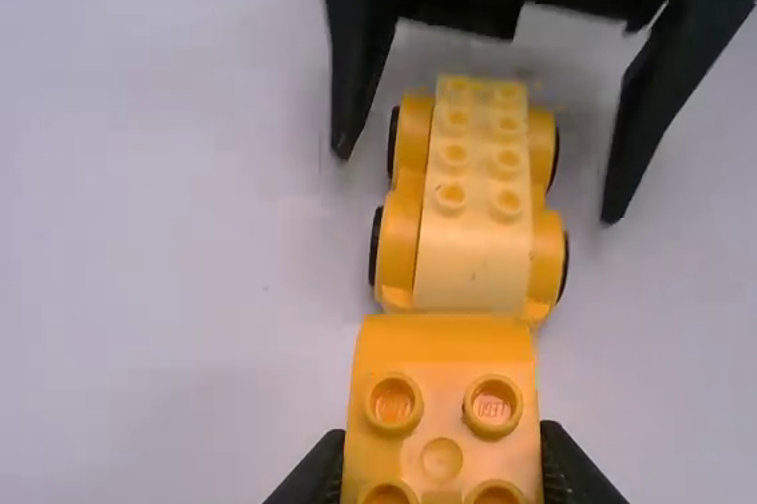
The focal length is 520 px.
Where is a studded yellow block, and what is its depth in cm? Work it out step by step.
Location: (442, 501)
Edges: (345, 447), (539, 447)
Apparent size = 539 − 345 = 194 px
Real size ≈ 3.1 cm
Depth = focal length × real size / apparent size = 520 × 3.1 / 194 = 8.3 cm
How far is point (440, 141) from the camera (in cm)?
16.2
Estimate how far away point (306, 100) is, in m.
0.221
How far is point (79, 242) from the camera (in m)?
0.175
